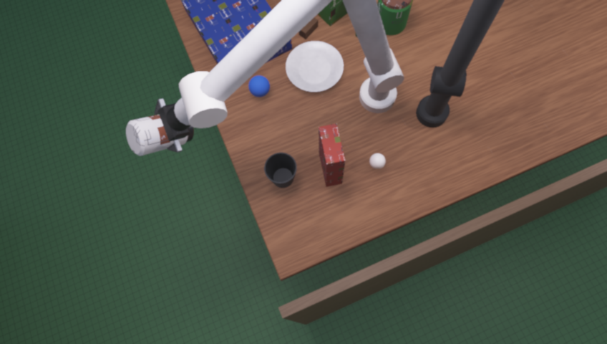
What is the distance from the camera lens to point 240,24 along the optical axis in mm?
1297

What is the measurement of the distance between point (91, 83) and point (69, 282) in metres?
0.983

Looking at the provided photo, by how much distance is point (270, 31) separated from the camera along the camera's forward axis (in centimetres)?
79.0

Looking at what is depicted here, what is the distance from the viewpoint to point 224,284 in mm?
2059

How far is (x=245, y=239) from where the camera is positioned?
6.947 ft

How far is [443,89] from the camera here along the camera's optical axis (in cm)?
106.5

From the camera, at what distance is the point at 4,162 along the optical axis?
2.280 m

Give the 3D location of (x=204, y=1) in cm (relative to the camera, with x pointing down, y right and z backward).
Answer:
(-47.8, -27.7, -132.6)

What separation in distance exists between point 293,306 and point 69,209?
1.726 metres

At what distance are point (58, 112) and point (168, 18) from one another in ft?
2.415

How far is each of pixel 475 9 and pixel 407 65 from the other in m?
0.474

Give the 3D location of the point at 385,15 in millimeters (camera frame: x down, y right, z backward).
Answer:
(-413, 216, -1251)

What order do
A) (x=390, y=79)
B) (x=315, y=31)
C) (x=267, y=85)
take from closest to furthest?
1. (x=390, y=79)
2. (x=267, y=85)
3. (x=315, y=31)

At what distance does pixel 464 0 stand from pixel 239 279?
1402mm

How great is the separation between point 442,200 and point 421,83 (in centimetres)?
32.6

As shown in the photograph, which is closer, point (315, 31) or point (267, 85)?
point (267, 85)

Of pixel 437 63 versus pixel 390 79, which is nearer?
pixel 390 79

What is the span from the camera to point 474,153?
1210 millimetres

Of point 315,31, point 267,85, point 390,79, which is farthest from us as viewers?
point 315,31

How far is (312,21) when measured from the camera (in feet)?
4.323

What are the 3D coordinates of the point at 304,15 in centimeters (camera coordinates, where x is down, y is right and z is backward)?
(-25.5, 0.2, -77.4)

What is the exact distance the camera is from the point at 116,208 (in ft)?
7.170
